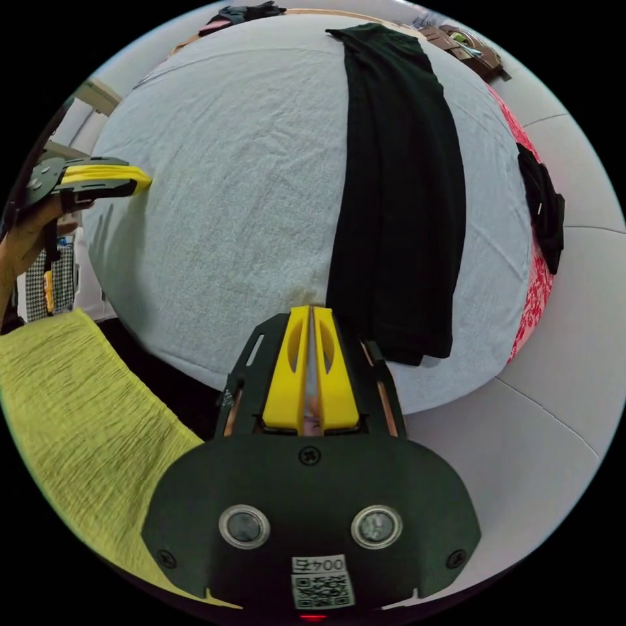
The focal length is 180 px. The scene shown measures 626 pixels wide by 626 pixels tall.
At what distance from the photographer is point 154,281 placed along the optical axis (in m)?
0.205

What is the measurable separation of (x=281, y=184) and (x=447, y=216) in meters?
0.246

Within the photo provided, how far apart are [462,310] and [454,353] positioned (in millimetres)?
76

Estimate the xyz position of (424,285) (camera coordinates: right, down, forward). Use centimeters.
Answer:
(15.7, -4.6, 22.8)

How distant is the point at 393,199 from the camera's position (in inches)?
7.82

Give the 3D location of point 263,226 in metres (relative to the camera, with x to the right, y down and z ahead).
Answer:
(-0.064, -0.113, 0.204)

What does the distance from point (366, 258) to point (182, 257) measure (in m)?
0.245

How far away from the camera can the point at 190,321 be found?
0.726 feet

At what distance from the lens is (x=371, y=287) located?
0.728ft

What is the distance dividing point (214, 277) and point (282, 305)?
0.320 feet

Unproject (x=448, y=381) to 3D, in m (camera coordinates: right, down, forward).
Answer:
(0.255, 0.121, 0.277)

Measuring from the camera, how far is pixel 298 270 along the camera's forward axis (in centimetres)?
21.8

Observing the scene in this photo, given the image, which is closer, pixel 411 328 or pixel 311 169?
pixel 311 169

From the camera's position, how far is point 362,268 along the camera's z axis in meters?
0.216

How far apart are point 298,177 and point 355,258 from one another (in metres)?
0.130

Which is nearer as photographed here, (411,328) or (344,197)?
(344,197)

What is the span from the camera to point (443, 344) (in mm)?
234

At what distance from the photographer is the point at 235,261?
211 millimetres

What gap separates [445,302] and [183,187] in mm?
426

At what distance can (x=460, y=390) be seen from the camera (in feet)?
0.945
